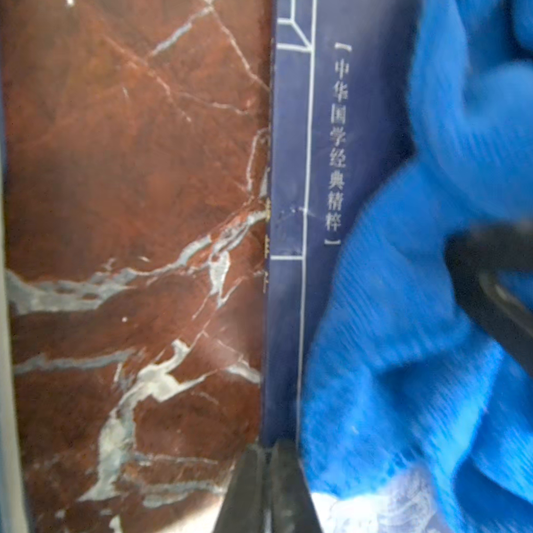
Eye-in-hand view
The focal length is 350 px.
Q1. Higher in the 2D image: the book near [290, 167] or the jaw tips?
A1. The book near [290, 167] is higher in the 2D image.

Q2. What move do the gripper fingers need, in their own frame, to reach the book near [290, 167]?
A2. The fingertips need to go 0.6 centimeters to the right, 6.6 centimeters up and 3.4 centimeters forward.

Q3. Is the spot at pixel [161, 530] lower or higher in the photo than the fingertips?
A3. The spot at pixel [161, 530] is lower in the photo.

